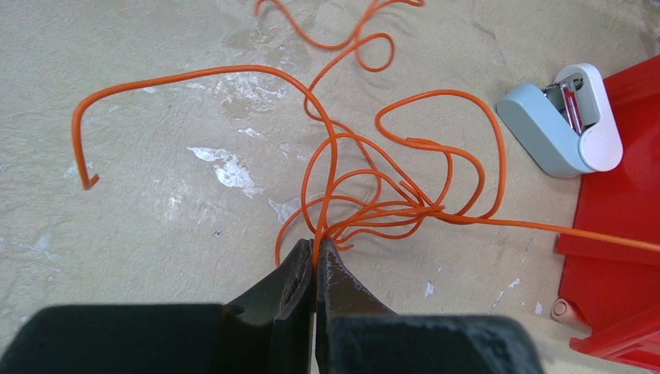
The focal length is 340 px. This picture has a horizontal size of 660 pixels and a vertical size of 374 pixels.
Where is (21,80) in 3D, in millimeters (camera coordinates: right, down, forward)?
(-152, -53, 161)

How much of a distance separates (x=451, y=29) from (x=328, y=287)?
0.612 feet

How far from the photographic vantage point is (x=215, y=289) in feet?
0.550

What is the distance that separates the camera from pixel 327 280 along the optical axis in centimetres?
9.5

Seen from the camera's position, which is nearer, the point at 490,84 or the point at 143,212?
the point at 143,212

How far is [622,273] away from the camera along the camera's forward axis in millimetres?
163

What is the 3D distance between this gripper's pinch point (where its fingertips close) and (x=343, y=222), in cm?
3.4

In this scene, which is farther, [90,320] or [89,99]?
[89,99]

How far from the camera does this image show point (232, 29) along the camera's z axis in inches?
7.13

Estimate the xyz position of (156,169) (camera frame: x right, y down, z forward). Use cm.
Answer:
(-9.0, -1.0, 16.8)

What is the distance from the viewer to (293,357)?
6.3 centimetres

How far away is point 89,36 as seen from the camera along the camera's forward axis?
0.168 meters

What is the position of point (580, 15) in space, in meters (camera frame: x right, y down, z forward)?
(0.166, -0.119, 0.224)

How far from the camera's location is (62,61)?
16.5 cm

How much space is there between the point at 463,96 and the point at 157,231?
187mm

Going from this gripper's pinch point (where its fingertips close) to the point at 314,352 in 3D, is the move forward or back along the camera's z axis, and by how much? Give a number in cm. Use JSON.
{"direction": "back", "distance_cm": 10.2}

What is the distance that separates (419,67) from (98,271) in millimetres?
203

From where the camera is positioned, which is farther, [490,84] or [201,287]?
[490,84]

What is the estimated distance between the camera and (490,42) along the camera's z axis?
210mm

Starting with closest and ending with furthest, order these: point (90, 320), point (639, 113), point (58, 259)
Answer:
point (90, 320)
point (58, 259)
point (639, 113)

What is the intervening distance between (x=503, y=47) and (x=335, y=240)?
16.2 centimetres

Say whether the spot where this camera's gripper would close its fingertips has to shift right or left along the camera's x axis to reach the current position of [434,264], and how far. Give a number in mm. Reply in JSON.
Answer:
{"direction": "right", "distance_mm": 64}

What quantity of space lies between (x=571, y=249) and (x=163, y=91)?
242 millimetres

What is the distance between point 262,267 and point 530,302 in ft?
0.520

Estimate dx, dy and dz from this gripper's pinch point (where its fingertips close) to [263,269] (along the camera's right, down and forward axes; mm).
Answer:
(-29, 16, 25)

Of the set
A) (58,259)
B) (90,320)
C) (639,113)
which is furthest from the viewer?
(639,113)

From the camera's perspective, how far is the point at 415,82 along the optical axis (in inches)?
7.78
